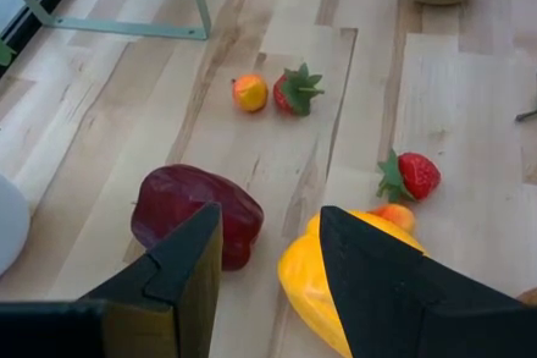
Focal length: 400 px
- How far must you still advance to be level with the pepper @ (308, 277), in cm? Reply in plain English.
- Along where the gripper points, the separation between its tips and the pepper @ (308, 277) is 7 centimeters.
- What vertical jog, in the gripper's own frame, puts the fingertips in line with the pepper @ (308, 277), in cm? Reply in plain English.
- The up/down move of the end effector in its own frame that lines it up with the pepper @ (308, 277) is 7 centimeters down.
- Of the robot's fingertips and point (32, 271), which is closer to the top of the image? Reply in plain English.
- The robot's fingertips are nearer the top of the image than point (32, 271).
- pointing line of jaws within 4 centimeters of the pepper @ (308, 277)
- No.
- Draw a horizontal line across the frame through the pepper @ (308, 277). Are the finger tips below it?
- No.
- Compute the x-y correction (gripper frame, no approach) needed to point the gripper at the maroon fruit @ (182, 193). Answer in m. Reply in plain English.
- In the end effector's frame, pointing the fingers straight at the maroon fruit @ (182, 193) calls for a shift of 0.04 meters left and 0.05 meters down.
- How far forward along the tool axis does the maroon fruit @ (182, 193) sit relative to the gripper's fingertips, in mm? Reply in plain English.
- The axial distance from the jaws to the maroon fruit @ (182, 193) is 122 millimeters.
